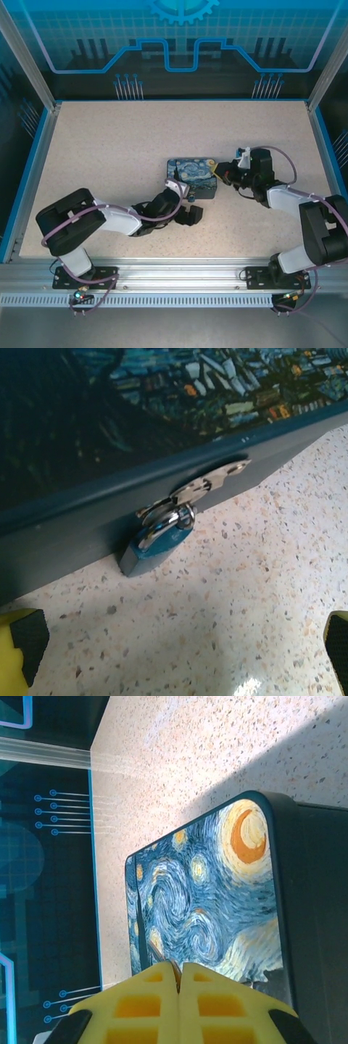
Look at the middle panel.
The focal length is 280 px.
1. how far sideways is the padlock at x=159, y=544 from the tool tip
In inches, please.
left by 0.3
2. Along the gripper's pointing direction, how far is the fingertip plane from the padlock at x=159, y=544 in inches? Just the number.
0.5
